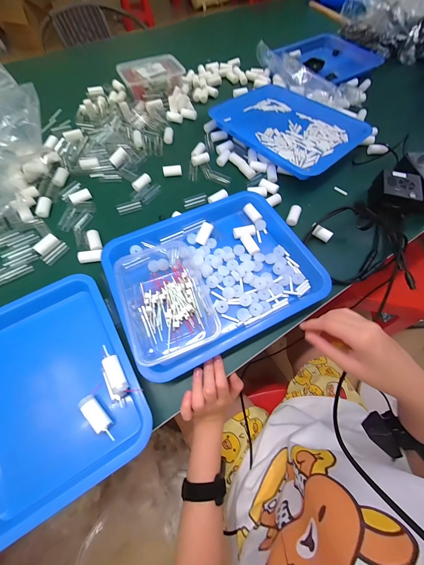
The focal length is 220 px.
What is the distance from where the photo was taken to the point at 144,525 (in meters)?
0.721

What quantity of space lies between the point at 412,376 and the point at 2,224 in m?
0.706

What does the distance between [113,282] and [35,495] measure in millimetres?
295

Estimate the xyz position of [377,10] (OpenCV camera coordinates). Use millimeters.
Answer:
(542, -893, 728)

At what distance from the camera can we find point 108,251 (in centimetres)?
38.9

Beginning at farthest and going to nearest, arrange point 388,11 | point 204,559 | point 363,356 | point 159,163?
point 388,11 > point 159,163 > point 204,559 > point 363,356

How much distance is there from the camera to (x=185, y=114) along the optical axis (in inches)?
24.03

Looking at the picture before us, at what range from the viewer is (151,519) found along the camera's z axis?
0.723m

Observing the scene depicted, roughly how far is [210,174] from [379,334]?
0.448 meters

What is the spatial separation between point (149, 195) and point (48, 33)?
1.352m

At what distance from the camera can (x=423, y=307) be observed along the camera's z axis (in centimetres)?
75.5

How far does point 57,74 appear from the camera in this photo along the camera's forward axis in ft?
3.683

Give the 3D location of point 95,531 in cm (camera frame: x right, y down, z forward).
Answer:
(-23.7, 50.8, 45.2)

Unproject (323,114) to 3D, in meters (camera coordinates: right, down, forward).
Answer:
(0.292, -0.443, 0.583)

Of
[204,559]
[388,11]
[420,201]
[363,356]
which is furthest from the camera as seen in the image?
[388,11]

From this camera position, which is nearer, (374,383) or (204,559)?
(374,383)

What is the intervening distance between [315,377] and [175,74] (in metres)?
0.910

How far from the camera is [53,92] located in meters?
1.165

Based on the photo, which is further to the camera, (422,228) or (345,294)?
(345,294)

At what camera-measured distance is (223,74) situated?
28.00 inches

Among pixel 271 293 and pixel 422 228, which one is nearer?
pixel 271 293

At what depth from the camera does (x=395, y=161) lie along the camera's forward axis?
0.496 m

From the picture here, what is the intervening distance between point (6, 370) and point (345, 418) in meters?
0.659
